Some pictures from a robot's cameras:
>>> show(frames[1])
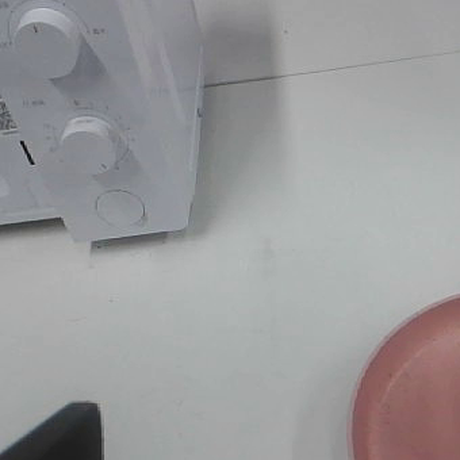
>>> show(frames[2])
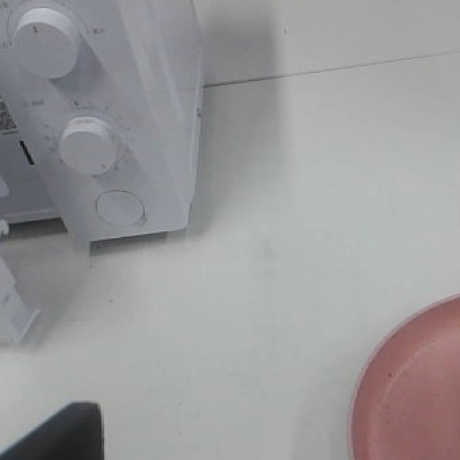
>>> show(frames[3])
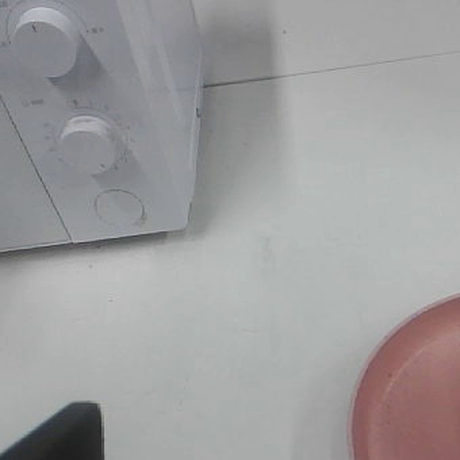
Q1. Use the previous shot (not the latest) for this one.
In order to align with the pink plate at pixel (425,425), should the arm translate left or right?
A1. I'd say right.

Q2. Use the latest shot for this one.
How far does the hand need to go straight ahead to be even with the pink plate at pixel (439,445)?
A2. 8.6 inches along the approach axis.

